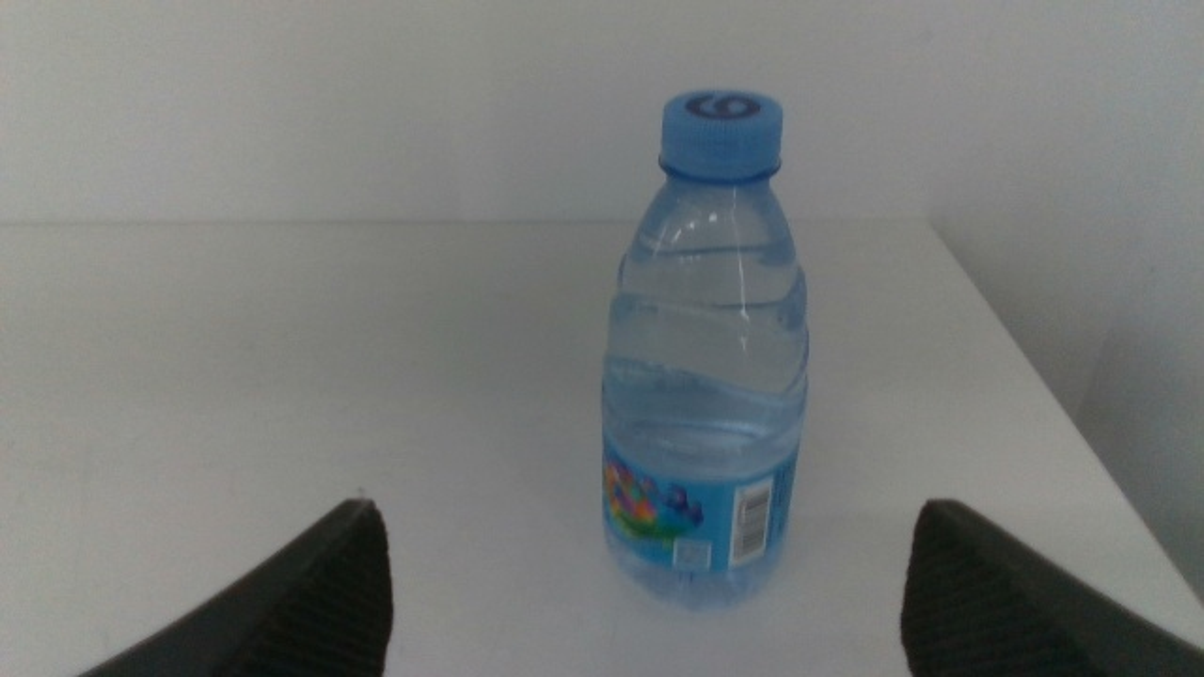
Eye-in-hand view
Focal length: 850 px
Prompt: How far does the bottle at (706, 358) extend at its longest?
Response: Around 16.9 cm, longest side.

